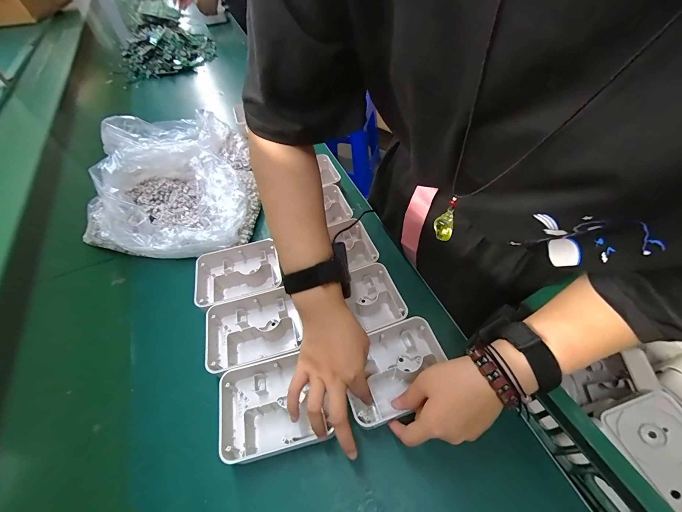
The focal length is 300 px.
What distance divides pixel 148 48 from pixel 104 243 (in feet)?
2.656

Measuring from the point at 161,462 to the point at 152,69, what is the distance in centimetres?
108.8

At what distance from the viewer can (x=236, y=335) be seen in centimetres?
39.2

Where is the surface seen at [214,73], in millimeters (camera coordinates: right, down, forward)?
(-439, -635, 1028)

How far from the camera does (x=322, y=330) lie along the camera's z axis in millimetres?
308

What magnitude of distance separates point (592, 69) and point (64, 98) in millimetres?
1283

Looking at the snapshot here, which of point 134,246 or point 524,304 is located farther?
point 134,246

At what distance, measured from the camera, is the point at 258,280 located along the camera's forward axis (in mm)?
453

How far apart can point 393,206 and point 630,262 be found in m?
0.294

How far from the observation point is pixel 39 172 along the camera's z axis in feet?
2.330

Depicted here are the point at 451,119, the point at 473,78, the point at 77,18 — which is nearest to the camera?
the point at 473,78

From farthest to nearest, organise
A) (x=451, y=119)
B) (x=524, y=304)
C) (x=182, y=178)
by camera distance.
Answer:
1. (x=182, y=178)
2. (x=524, y=304)
3. (x=451, y=119)

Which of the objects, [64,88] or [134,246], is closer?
[134,246]

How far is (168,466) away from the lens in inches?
14.08

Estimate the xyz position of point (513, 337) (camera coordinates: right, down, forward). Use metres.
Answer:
(0.154, 0.072, 0.264)

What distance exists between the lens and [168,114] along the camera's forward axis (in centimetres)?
87.7

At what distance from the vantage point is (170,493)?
0.345 meters

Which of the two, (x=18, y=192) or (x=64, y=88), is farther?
(x=64, y=88)

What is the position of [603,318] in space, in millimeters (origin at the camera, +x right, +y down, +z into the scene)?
(221, 52, 249)

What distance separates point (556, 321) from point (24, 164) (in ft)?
3.976

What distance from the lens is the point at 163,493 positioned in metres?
0.344

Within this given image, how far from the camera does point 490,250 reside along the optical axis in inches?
13.83

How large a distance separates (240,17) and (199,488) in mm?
1580
